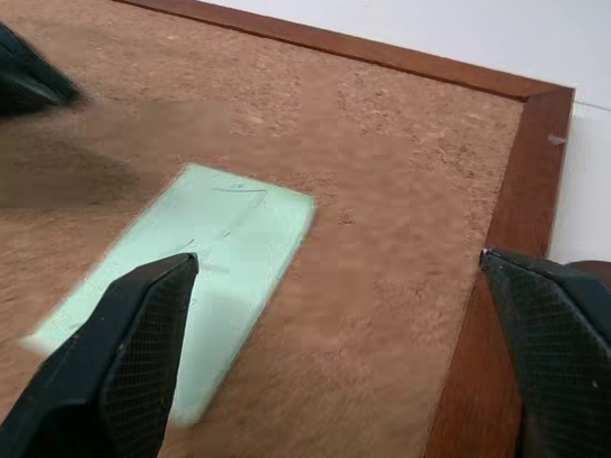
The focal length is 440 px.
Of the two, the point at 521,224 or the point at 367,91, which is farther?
the point at 367,91

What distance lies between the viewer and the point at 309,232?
0.454 feet

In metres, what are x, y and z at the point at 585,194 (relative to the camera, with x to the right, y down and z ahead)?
(0.101, -0.013, 0.159)

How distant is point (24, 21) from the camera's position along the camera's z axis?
22.9 centimetres

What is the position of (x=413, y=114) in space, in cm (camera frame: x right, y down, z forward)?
(4.4, -4.7, 17.9)

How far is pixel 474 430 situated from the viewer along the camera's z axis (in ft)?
0.326

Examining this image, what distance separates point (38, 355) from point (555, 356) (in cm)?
11.6

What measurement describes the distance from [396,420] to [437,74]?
0.500 ft

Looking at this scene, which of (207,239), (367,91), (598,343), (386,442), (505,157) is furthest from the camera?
(367,91)

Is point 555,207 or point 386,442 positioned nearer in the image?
point 386,442

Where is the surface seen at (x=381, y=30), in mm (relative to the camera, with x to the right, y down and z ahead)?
(41, -107, 236)

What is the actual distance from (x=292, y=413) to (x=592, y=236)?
0.377ft

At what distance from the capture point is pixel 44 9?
0.239m

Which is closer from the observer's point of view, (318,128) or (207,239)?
(207,239)

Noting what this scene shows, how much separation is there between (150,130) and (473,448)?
150mm

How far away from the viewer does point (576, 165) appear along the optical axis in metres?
0.169

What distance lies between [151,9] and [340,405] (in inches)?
9.16

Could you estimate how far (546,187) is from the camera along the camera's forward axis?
0.493ft

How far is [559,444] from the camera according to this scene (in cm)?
7.2

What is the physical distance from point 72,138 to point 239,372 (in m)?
0.117

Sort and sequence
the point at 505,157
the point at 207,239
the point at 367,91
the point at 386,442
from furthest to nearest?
the point at 367,91 → the point at 505,157 → the point at 207,239 → the point at 386,442

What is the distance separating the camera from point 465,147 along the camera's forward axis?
167mm

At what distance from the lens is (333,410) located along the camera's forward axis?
0.339 ft
